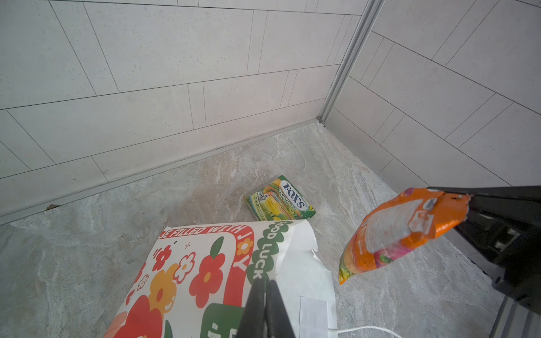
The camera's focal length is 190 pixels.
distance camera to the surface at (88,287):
0.341 m.
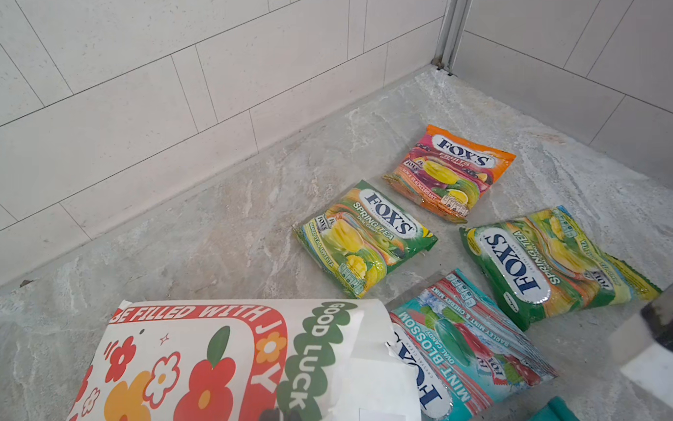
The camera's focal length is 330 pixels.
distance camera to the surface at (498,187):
0.551 m.
